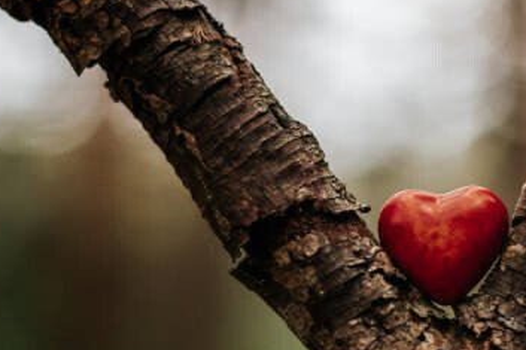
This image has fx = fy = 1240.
Query: Confirm or deny: the glossy red heart ornament at (x=444, y=237) is wider than 6 cm.
A) Yes B) No
Result: B) No
Query: Can you tell how far the glossy red heart ornament at (x=444, y=237) is from the camera?
A) 83.6 cm B) 39.5 cm
Result: B) 39.5 cm
